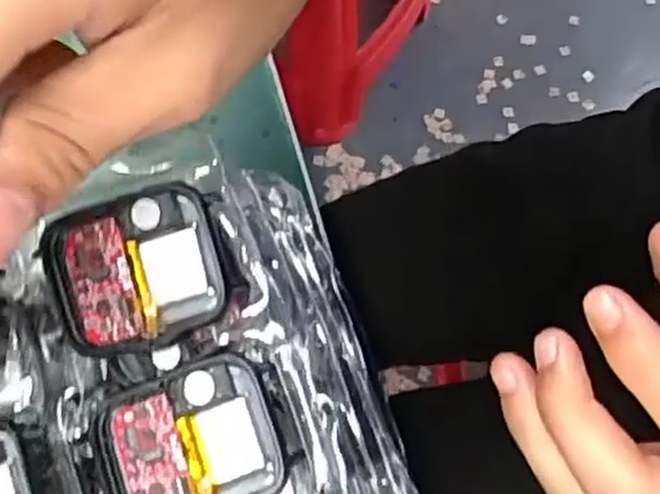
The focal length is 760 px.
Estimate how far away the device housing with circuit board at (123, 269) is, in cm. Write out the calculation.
Edges: (55, 298), (215, 246)
Real size ≈ 4.3 cm
Size in pixels = √((215 − 55)² + (298 − 246)²) = 168 px
Depth = focal length × real size ÷ size in pixels = 760 × 4.3 ÷ 168 = 19.5 cm
